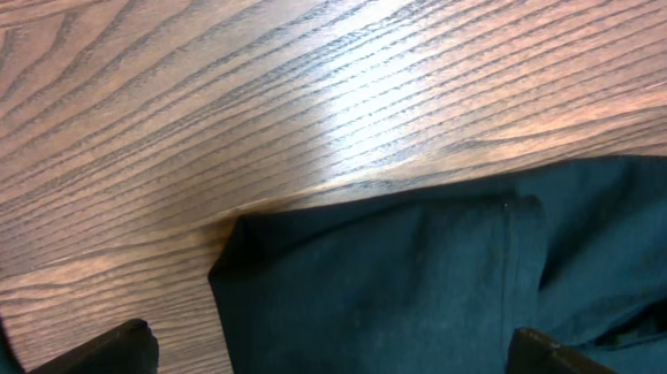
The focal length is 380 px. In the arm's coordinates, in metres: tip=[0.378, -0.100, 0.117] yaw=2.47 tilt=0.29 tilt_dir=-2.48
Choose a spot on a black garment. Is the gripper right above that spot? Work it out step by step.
Black garment: pixel (378, 291)
Where the gripper would land: (315, 231)
Gap right in the image ≈ 0.034 m
Gap up in the image ≈ -0.029 m
Image right, in the arm's axes = (cos(yaw), sin(yaw)) = (cos(2.47), sin(2.47)) = (-0.783, 0.622)
Image up, in the arm's axes = (-sin(yaw), cos(yaw)) = (-0.622, -0.783)
Move = gap right × image right + gap up × image up = 0.034 × (-0.783, 0.622) + (-0.029) × (-0.622, -0.783) = (-0.009, 0.044) m
New position = tip + move = (0.378, -0.100) + (-0.009, 0.044) = (0.369, -0.056) m
Distance to move = √((-0.009)² + 0.044²) = 0.045 m
Lined up (within 0.02 m)? 0.045 ≥ 0.02, so no
